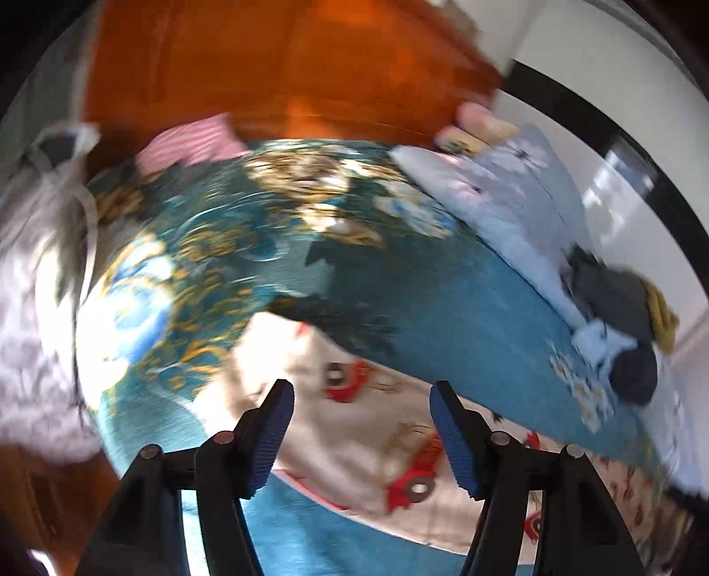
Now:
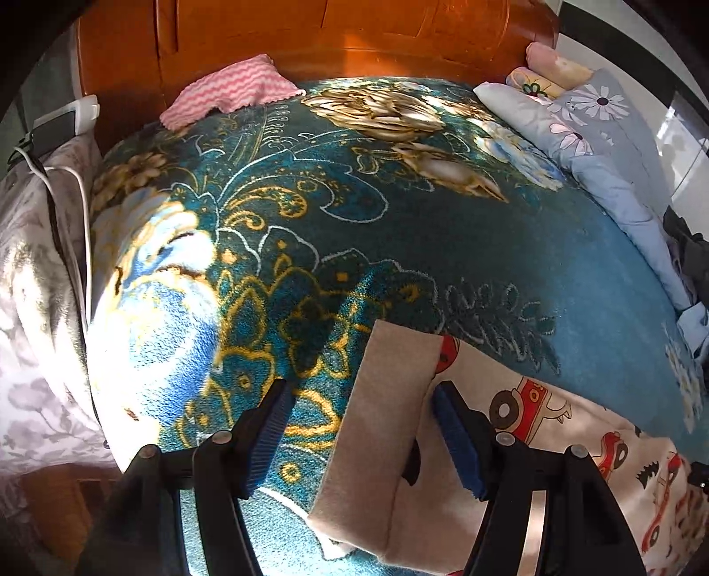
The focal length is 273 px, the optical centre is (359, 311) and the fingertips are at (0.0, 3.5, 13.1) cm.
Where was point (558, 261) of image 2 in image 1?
[421, 291]
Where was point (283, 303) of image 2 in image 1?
[207, 303]
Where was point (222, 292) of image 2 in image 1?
[173, 294]
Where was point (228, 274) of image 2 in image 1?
[179, 284]
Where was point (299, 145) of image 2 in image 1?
[232, 203]
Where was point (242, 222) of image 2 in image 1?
[189, 254]
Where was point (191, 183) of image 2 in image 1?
[158, 222]
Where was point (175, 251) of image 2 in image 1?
[147, 266]
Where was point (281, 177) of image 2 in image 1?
[216, 227]
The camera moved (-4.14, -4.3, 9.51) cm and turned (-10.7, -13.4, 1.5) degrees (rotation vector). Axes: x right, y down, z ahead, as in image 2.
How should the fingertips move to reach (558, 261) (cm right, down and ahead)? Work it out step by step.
Same point in image 1: (421, 291)
Lens distortion: too large to triangulate
Depth ≈ 20.4 cm
Right of the camera ≈ 18.8 cm
Down from the camera ≈ -4.8 cm
Offset = (right, down, depth) - fingertips = (18.8, -4.8, 20.4) - (0.0, 3.5, 13.1) = (18.8, -8.3, 7.3) cm
Between the fingers? no
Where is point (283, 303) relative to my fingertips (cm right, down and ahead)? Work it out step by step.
Same point in image 1: (207, 303)
Lens distortion: significant, but it mostly cancels in the depth
Without the rotation = (207, 303) rotated by (10.7, 13.4, -1.5) degrees = (279, 257)
Disparity in y = 257 - 303 = -46 px
Pixels from centre = 257 - 311 = -54 px
Depth = (focal length * move down - pixels from centre * move ahead) / disparity = (273 * (-4.3) - (-54) * 9.51) / (-46) = (-1173.9 - (-513.54)) / (-46) = -660.36 / (-46) = 14.4 cm
Right of the camera = (x - centre x) * depth / focal length = (283 - 359) * 14.4 / 273 = -4.0 cm
Down from the camera = (y - centre y) * depth / focal length = (303 - 311) * 14.4 / 273 = -0.4 cm
Offset = (right, down, depth) - fingertips = (-4.0, -0.4, 14.4) - (0.0, 3.5, 13.1) = (-4.0, -3.9, 1.3) cm
Between the fingers? no
